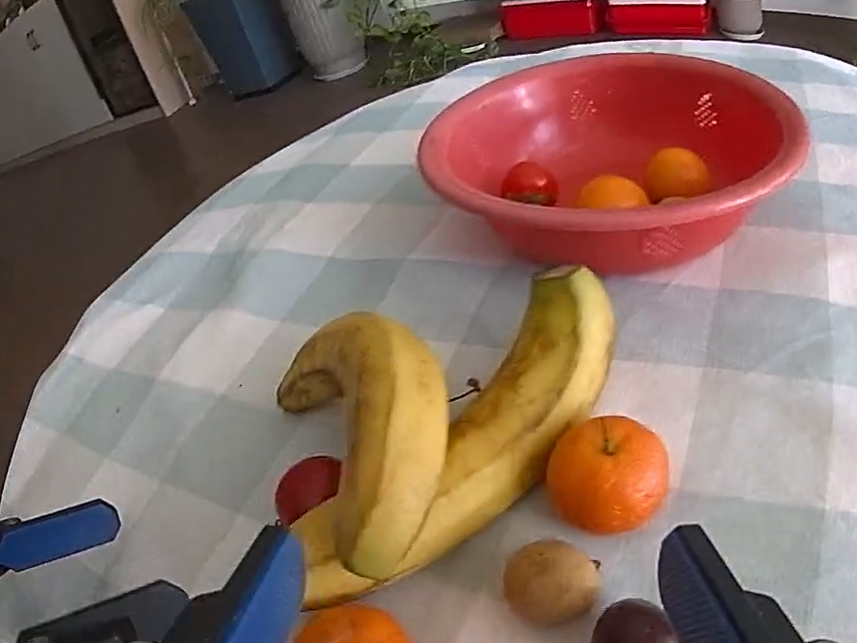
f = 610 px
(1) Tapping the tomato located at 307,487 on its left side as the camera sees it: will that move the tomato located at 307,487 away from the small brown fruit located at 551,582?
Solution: no
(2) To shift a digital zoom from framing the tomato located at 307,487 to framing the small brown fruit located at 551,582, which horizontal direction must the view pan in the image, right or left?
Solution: right
